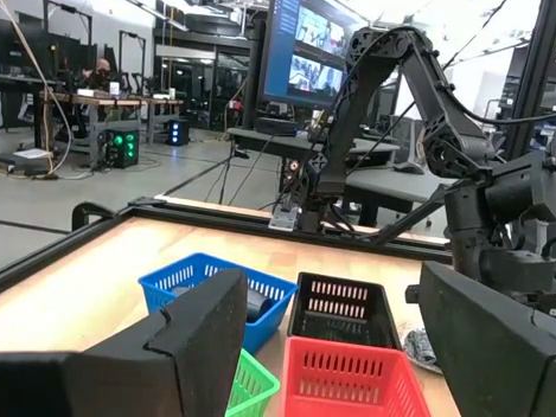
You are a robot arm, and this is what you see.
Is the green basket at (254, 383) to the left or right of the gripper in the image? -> left
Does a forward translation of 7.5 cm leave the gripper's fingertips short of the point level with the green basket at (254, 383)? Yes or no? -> yes
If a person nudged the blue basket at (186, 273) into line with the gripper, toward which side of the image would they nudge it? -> right
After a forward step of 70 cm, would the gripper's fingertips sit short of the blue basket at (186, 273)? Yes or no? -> no
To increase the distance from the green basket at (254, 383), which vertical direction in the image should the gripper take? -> up
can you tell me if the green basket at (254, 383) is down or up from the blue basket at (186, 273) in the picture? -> down
